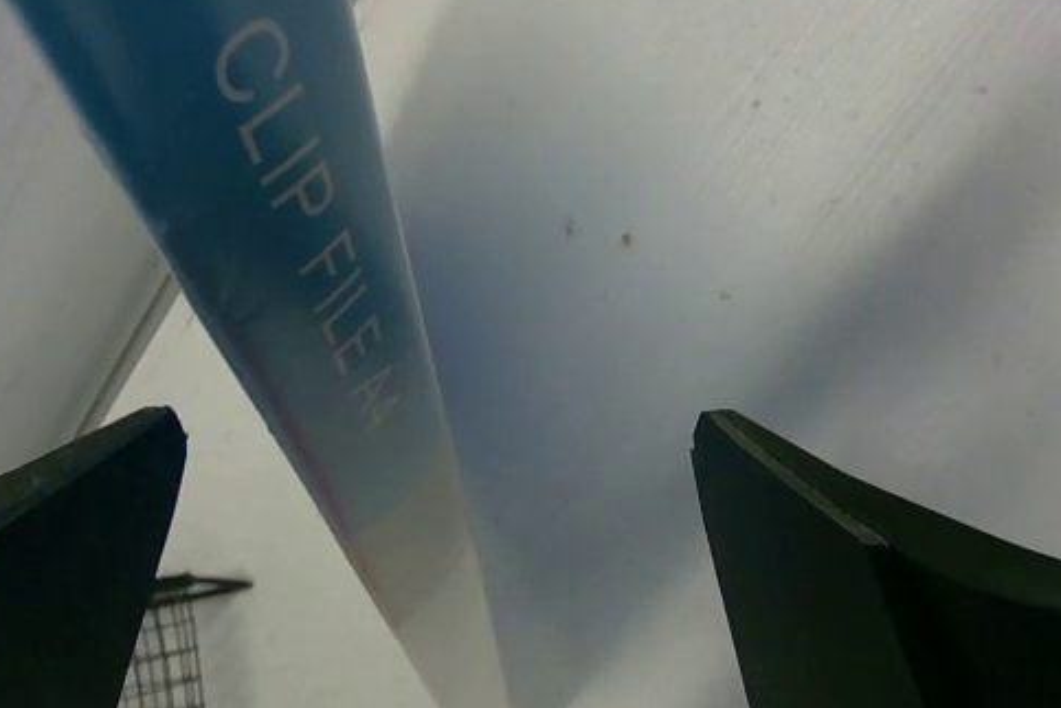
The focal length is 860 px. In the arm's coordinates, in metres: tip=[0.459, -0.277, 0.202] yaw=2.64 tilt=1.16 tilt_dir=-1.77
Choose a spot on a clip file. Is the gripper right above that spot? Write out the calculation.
Clip file: pixel (310, 302)
Going straight down, the gripper lands at: (759, 458)
Gap right in the image ≈ 0.004 m
Gap up in the image ≈ 0.016 m
Image right, in the arm's axes = (cos(yaw), sin(yaw)) = (cos(2.64), sin(2.64)) = (-0.877, 0.481)
Image up, in the arm's axes = (-sin(yaw), cos(yaw)) = (-0.481, -0.877)
Move = gap right · image right + gap up · image up = 0.004 · (-0.877, 0.481) + 0.016 · (-0.481, -0.877) = (-0.011, -0.012) m
New position = tip + move = (0.459, -0.277) + (-0.011, -0.012) = (0.448, -0.289) m
Length of the move = √((-0.011)² + (-0.012)²) = 0.016 m
Lined up (within 0.02 m)? 0.016 < 0.02, so yes
